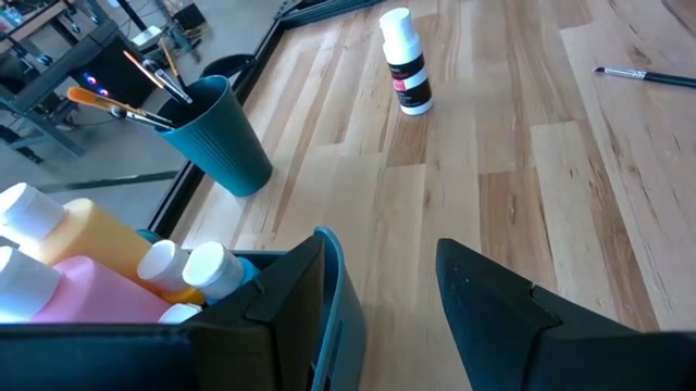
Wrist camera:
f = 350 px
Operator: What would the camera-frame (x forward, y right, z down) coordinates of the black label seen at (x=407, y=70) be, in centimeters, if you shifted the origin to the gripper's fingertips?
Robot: (21.6, 4.3, -13.8)
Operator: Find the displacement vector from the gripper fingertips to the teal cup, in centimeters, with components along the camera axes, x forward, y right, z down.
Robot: (20.4, -13.2, -7.3)
